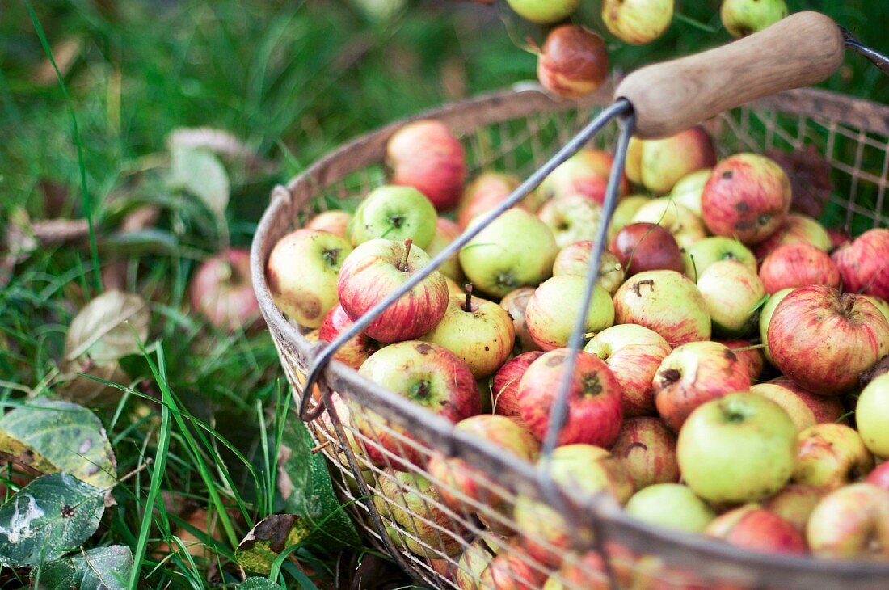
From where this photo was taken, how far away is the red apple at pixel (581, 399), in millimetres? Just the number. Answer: 493
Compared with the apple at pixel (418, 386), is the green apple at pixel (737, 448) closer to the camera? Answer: Yes.
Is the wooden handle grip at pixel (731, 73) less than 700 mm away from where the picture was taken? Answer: Yes.
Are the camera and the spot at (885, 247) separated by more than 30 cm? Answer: Yes.
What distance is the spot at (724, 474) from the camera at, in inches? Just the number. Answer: 17.5
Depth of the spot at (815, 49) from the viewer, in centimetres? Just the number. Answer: 52.2
